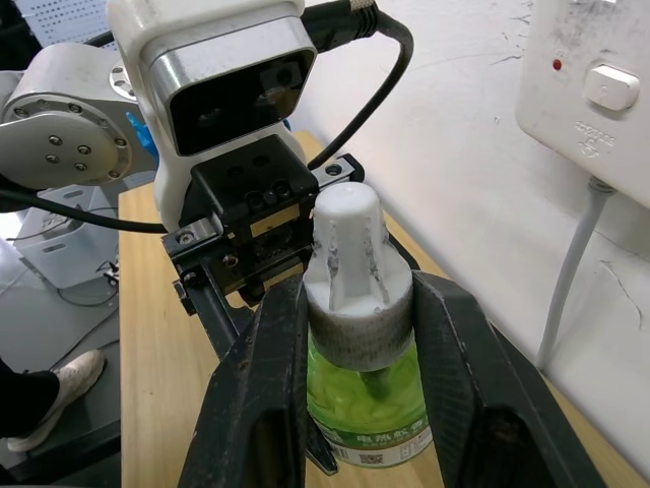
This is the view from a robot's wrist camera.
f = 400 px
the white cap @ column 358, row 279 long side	0.043 meters
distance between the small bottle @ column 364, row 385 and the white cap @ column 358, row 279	0.031 meters
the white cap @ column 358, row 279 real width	0.024 meters
